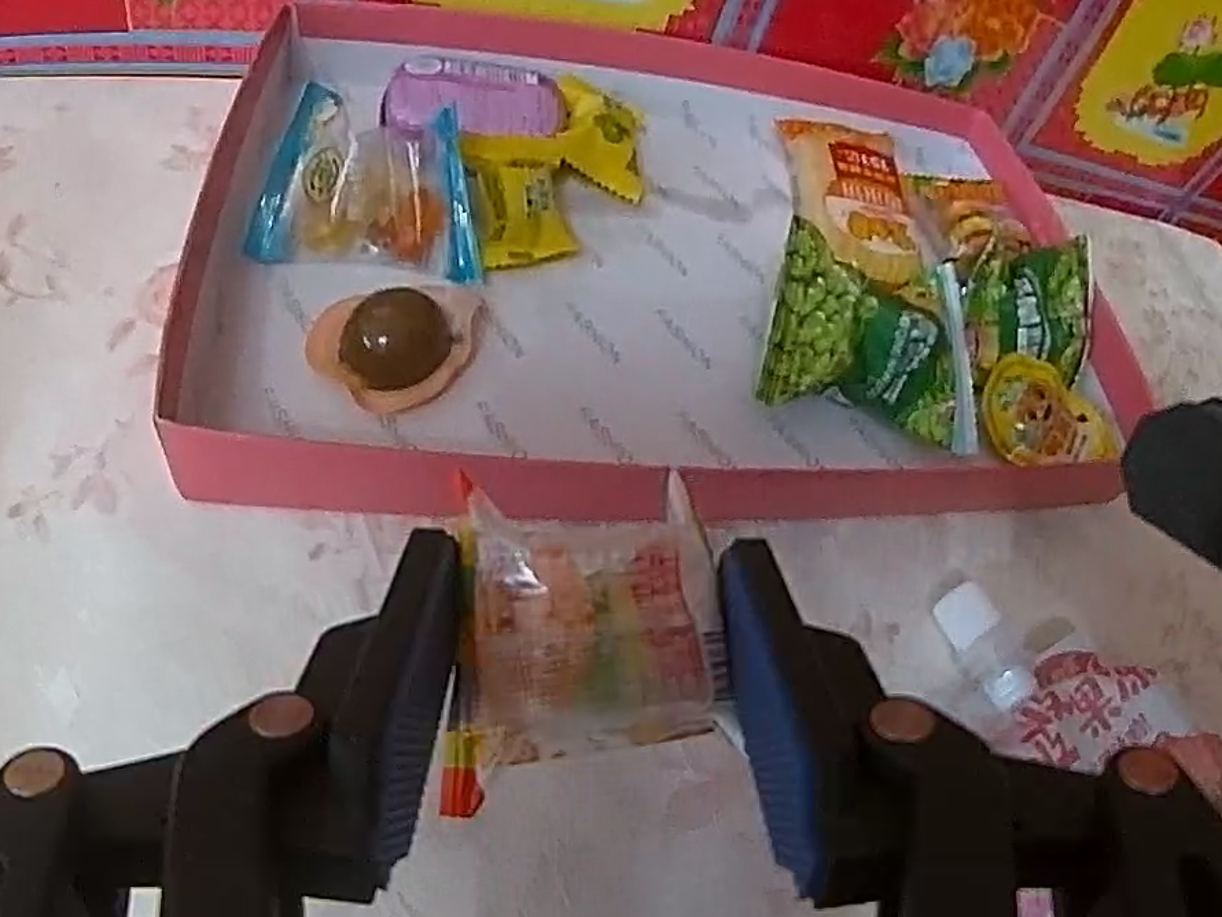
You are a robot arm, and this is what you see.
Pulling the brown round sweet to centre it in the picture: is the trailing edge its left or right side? Left
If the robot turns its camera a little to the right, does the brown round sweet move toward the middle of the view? No
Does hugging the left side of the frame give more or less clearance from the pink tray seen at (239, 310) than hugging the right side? Less
